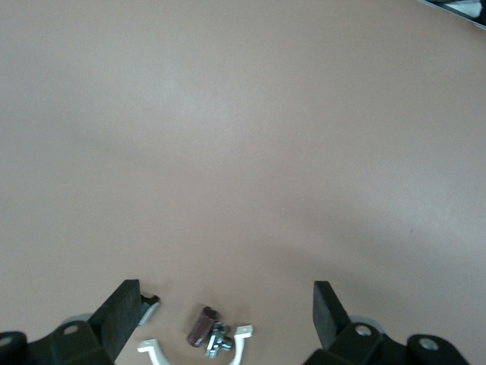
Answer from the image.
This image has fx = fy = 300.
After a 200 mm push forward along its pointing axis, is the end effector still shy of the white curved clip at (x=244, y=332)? Yes
